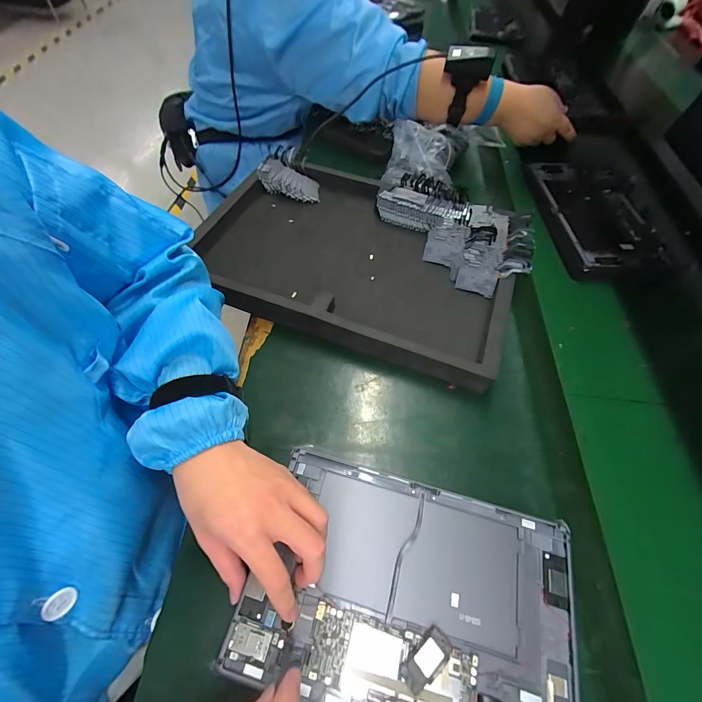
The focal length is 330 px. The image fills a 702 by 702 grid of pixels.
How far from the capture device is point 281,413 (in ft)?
1.208

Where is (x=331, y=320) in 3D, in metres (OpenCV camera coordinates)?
(-0.023, -0.036, 0.391)

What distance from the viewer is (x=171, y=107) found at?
2.672 feet

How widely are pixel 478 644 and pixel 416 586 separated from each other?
0.185 feet

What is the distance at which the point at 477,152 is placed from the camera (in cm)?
65.8

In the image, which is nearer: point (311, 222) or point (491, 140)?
point (311, 222)

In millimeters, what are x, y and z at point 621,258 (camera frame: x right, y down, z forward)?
(409, -140, 505)

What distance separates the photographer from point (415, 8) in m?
1.044

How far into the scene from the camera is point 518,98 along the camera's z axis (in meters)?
0.558

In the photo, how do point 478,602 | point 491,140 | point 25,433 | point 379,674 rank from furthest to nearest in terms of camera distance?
point 491,140, point 478,602, point 379,674, point 25,433

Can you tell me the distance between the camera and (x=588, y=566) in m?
0.294

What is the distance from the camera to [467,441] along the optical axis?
1.179 ft

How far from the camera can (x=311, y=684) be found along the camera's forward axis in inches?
9.42

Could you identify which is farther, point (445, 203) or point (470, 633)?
point (445, 203)

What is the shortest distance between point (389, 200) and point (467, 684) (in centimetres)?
53.5

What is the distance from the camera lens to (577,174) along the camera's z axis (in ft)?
2.007

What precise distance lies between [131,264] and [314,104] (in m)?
0.561

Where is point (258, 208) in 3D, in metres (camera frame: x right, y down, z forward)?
(-0.146, -0.223, 0.524)

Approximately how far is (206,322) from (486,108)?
2.039ft

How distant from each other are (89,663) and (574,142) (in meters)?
0.959

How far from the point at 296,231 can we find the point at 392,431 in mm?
333

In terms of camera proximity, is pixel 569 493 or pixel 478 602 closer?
pixel 478 602

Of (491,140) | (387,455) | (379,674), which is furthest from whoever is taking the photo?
(491,140)
